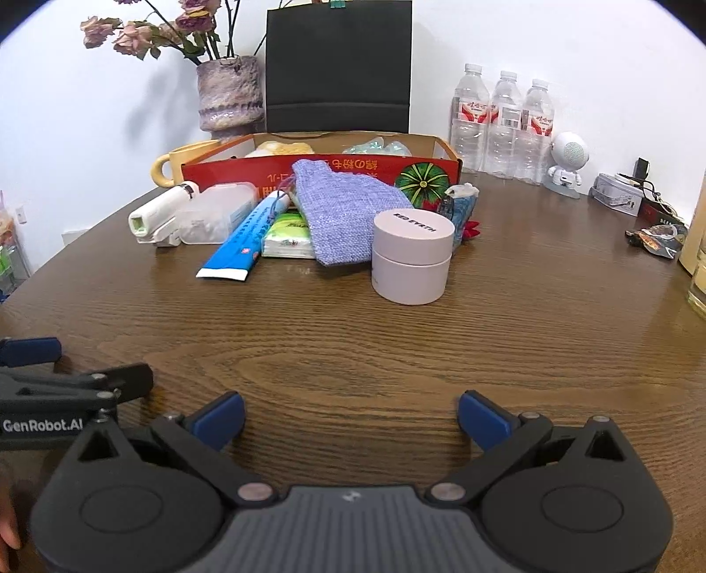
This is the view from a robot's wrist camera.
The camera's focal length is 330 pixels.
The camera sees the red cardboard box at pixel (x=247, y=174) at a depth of 13 inches.
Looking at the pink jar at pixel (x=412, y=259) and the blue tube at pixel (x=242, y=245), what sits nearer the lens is the pink jar.
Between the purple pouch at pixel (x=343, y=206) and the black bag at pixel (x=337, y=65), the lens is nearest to the purple pouch.
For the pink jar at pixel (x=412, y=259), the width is 2 inches.
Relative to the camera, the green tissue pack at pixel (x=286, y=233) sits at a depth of 10 inches.
